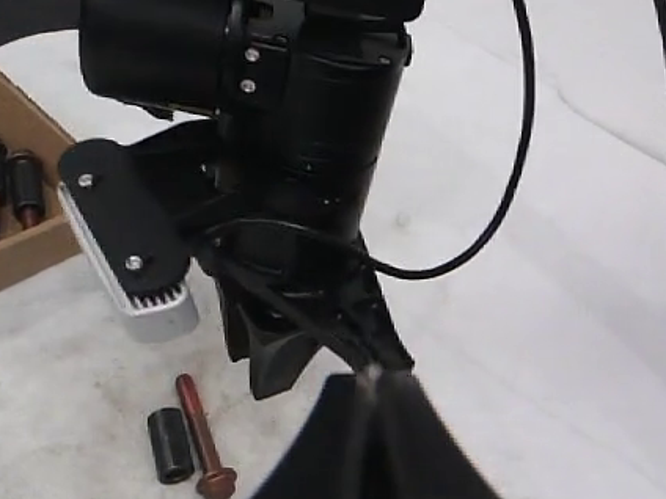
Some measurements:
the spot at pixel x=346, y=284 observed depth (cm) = 30.4
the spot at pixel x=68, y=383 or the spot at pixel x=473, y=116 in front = spot at pixel x=68, y=383
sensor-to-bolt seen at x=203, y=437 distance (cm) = 40.7
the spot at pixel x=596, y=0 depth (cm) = 73.2
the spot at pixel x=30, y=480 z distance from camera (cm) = 37.6
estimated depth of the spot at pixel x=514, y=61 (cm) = 82.9
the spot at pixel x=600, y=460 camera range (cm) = 49.4
